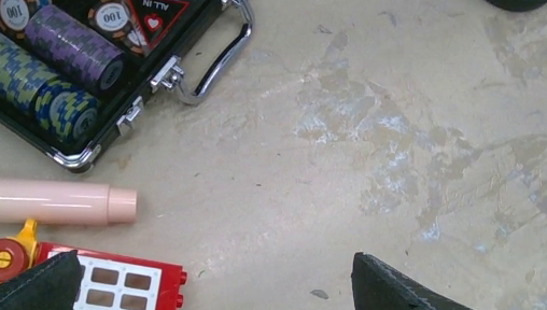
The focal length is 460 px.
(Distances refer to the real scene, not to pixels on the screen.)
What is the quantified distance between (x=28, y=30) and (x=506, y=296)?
43.6 centimetres

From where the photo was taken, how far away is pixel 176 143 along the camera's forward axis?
374 millimetres

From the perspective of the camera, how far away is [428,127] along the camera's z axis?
0.432 meters

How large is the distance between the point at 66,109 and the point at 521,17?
0.450m

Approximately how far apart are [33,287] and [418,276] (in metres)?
0.335

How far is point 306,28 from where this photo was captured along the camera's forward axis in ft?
1.434

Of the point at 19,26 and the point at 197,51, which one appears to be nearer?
the point at 19,26

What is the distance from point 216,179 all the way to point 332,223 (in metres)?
0.101

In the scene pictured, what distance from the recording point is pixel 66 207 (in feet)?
1.023

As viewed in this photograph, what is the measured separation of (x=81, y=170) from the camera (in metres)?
0.329

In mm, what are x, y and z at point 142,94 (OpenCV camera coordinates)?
(-101, -46, 351)

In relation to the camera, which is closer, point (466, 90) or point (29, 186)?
point (29, 186)

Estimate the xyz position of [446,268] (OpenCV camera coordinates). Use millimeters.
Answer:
(144, 95, 391)

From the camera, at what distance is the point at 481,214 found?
41.5 centimetres

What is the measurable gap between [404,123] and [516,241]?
0.465ft

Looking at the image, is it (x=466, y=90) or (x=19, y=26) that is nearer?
(x=19, y=26)

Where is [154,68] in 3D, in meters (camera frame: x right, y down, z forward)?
(-0.091, -0.065, 0.350)

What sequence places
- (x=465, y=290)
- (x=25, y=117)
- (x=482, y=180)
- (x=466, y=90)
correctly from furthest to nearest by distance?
1. (x=466, y=90)
2. (x=482, y=180)
3. (x=465, y=290)
4. (x=25, y=117)

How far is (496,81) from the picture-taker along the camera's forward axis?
465 mm

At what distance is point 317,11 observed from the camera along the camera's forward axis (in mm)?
446

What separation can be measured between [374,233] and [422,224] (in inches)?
1.78

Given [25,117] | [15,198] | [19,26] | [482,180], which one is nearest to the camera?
[15,198]

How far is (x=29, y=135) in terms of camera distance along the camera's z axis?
315mm
